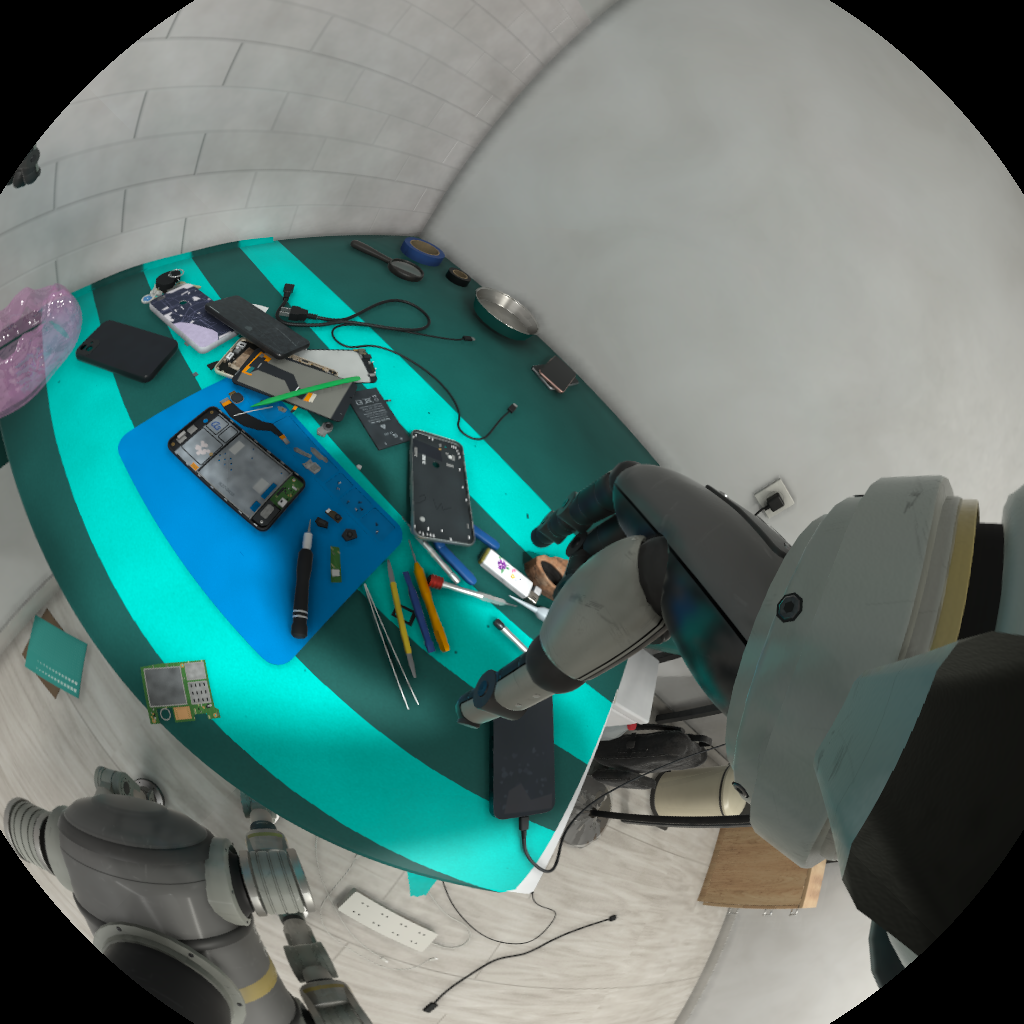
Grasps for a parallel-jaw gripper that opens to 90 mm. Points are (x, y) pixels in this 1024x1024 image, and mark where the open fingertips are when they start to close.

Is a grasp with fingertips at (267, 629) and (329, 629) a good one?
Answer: Yes

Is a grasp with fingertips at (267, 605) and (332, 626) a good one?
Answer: Yes

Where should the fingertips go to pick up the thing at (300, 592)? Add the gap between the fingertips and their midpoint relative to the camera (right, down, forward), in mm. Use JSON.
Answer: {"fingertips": [[283, 580], [319, 586]], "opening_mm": 34, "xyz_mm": [-185, 63, 279]}

